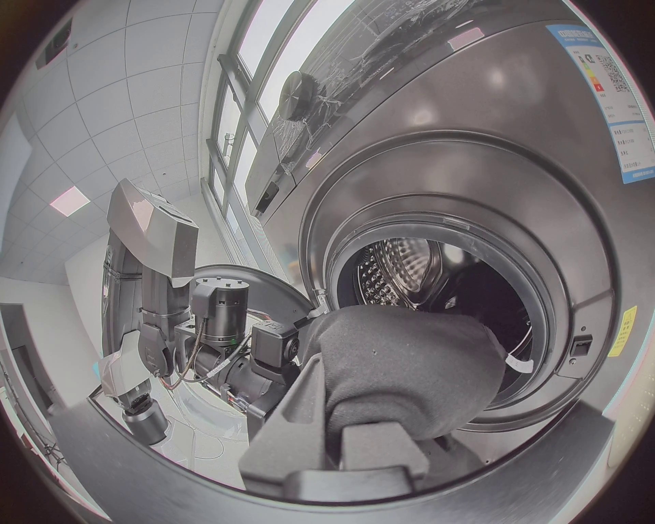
which farther the point at (282, 288) vs the point at (413, 138): the point at (282, 288)
depth to the round door near (256, 283): 0.32 meters
the point at (455, 201) distance from viewpoint: 0.12 meters
measured depth of the point at (397, 129): 0.11 meters
